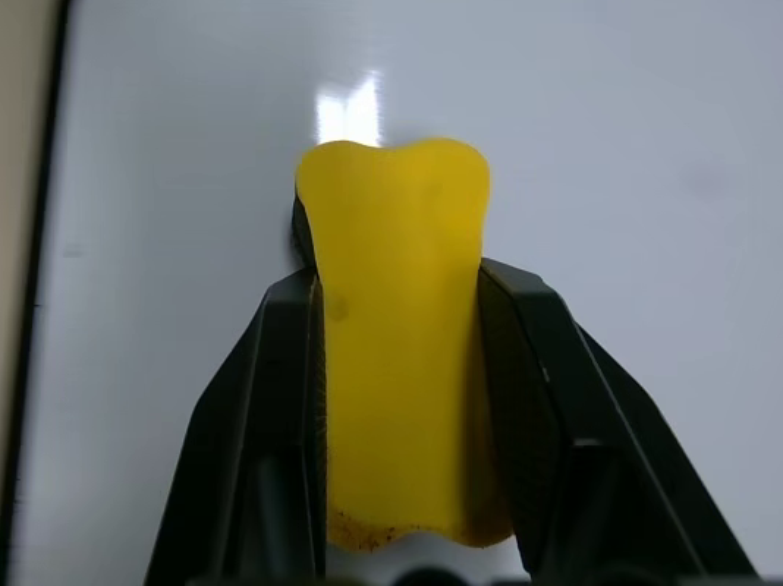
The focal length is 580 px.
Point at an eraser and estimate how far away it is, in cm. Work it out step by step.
Location: (396, 352)
Opposite edges: (391, 149), (414, 531)
Apparent span = sqrt((414 - 391)^2 + (531 - 149)^2) = 383 px
True span: about 6.2 cm
Distance = focal length * true span / apparent span = 580 * 6.2 / 383 = 9.4 cm
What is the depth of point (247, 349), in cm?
7.4
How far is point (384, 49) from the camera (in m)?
0.14
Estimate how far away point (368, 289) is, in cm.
9.3
